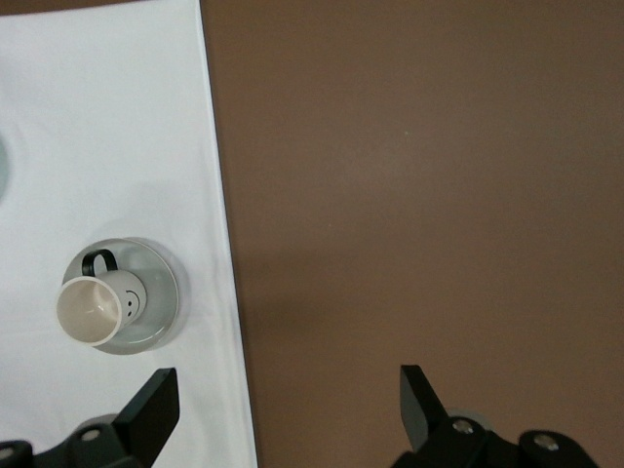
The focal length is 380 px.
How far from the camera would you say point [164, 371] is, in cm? Approx. 13.9 centimetres
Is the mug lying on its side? Yes, it is.
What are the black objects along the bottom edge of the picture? The robot's gripper fingers
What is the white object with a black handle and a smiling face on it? A mug
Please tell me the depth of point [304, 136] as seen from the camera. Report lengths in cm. Approx. 56.1 centimetres
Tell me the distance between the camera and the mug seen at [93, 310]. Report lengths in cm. Approx. 58.5 centimetres
